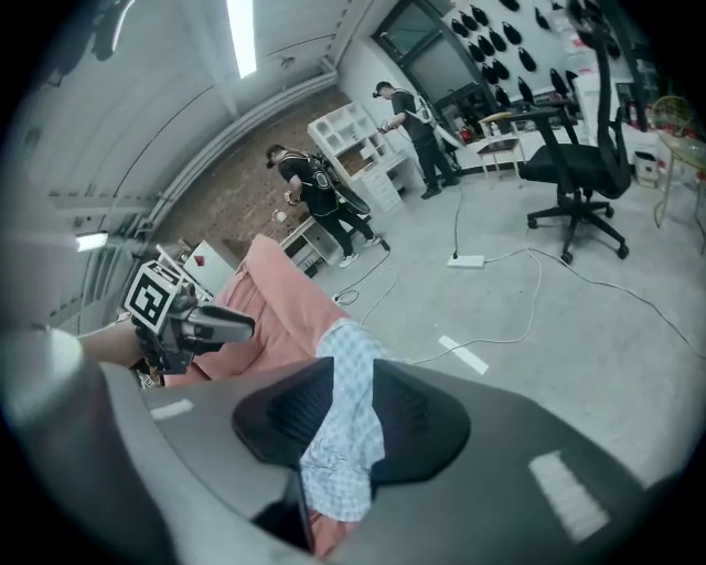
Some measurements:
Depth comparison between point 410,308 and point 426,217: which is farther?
point 426,217

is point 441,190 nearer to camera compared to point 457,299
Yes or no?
no

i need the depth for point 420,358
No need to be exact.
31 inches or so.

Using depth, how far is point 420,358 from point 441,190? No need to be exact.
roughly 93 inches

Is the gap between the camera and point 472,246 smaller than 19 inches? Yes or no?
no

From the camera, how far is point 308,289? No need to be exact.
Close to 14 inches.

